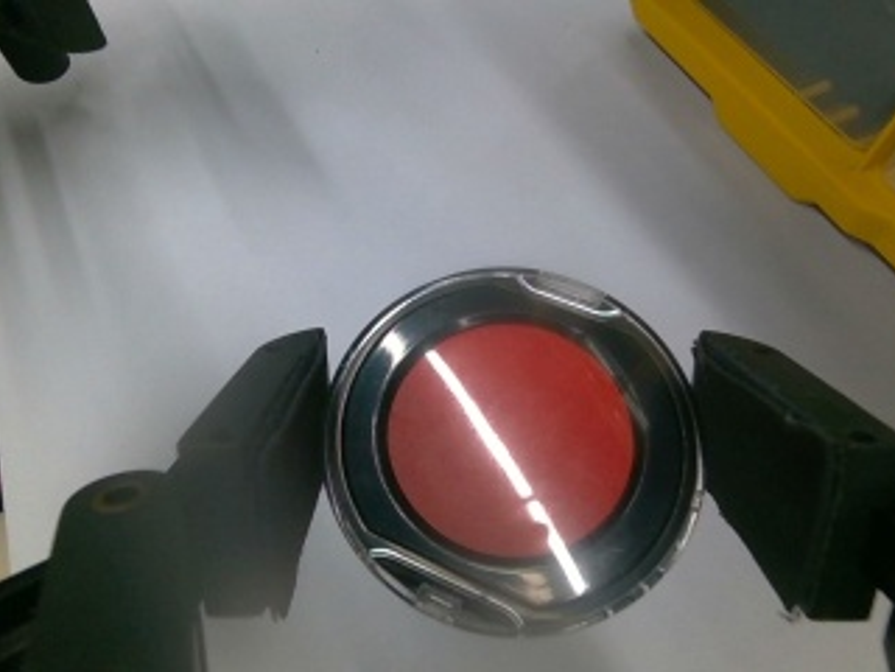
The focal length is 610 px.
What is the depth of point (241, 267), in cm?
24.6
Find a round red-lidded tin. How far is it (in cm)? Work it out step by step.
Location: (516, 471)
Endpoints: (328, 452), (697, 452)
Span in the image = 697 - 328 = 369 px
True span ≈ 5.1 cm
Distance from the camera = focal length · true span / span in the image = 610 · 5.1 / 369 = 8.4 cm
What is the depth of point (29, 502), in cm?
21.0
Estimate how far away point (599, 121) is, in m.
0.27
